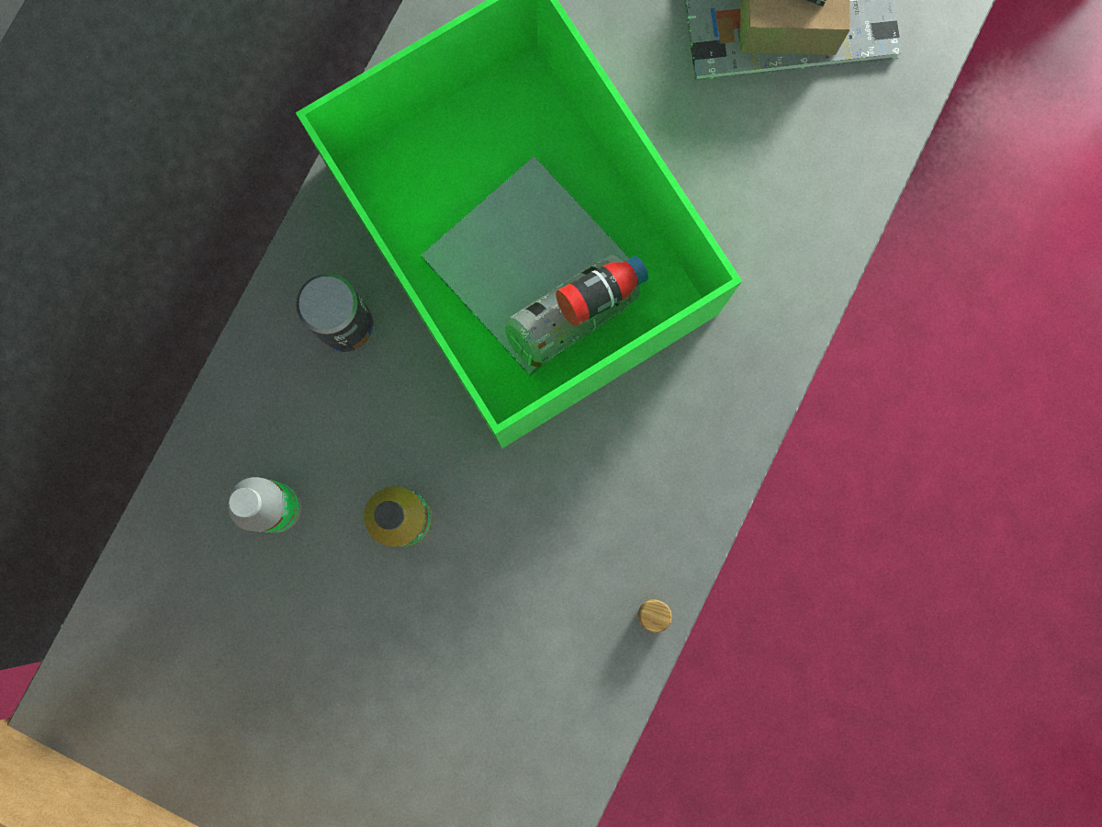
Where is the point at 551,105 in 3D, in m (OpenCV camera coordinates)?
(0.001, -0.370, 1.408)

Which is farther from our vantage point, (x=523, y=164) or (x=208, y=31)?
(x=523, y=164)

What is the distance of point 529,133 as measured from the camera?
1404mm

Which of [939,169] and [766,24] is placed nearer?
[766,24]

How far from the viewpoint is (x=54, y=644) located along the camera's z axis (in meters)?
1.335

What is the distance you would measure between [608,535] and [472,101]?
0.542 meters

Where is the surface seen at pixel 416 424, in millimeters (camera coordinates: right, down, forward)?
(-157, 12, 1365)

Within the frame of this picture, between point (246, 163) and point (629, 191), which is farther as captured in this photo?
point (246, 163)

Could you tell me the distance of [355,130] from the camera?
1.342m

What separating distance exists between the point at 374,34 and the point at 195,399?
69.8cm

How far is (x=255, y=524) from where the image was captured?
123.8cm

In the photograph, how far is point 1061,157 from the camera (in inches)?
92.49

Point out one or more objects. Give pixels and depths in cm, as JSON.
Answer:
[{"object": "can", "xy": [334, 312], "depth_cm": 125.6}]

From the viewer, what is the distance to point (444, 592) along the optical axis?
4.404 feet

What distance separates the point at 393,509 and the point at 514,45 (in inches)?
22.39

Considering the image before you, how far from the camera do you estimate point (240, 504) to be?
1208 mm

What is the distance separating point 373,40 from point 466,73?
18.40 inches

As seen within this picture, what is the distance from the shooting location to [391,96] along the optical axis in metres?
1.314
